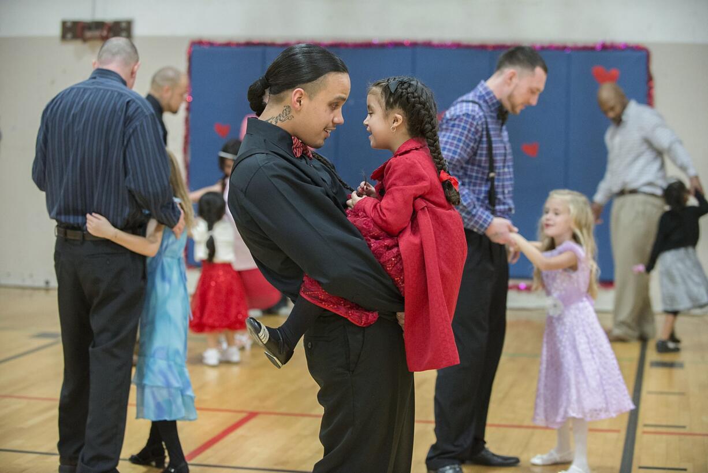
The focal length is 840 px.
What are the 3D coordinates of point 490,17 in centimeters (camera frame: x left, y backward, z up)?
(-140, -865, 225)

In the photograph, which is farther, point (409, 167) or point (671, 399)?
point (671, 399)

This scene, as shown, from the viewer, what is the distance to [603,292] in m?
8.57

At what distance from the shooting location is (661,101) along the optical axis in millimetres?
8461

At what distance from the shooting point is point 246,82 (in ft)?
28.9

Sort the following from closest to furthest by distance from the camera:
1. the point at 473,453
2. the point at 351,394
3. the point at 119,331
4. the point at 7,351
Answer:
the point at 351,394 < the point at 119,331 < the point at 473,453 < the point at 7,351

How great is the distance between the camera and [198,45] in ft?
29.5

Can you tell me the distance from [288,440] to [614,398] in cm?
157

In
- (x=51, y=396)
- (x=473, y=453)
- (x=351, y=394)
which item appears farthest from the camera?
(x=51, y=396)

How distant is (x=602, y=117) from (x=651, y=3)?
1.27 meters

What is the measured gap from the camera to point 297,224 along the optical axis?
2.03m

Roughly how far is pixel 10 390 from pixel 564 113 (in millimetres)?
5756

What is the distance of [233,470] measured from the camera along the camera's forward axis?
147 inches

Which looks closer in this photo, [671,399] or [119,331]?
[119,331]

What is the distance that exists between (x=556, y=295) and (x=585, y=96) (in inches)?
193

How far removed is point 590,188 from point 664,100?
118 cm

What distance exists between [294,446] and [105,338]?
1.23m

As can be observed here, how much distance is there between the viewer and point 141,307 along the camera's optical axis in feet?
11.1

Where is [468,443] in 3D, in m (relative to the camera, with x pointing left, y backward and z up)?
(-0.50, -3.65, -0.90)

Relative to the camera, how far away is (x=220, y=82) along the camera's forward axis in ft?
29.2

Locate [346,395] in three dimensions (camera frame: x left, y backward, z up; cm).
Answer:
(2, -214, -41)

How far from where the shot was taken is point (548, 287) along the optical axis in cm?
406

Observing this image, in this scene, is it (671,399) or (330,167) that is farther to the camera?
(671,399)
